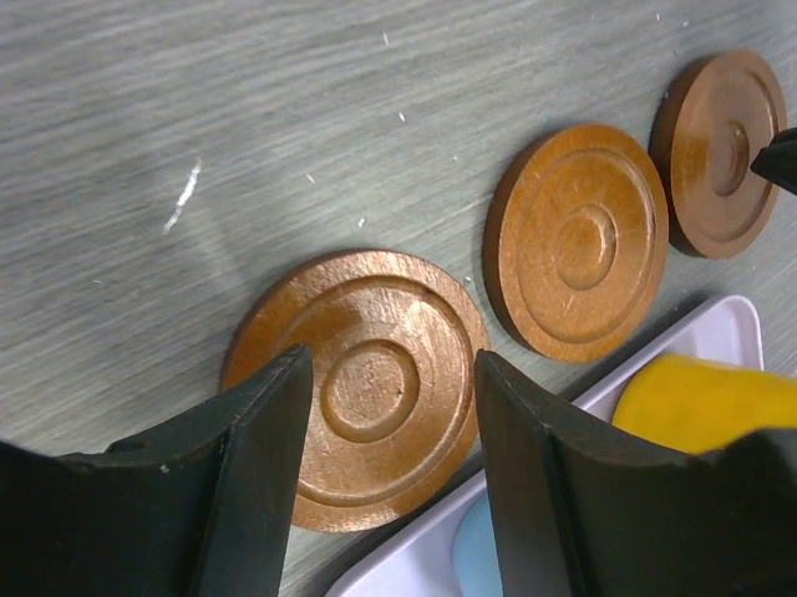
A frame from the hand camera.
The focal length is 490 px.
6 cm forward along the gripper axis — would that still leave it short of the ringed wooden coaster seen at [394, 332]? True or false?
false
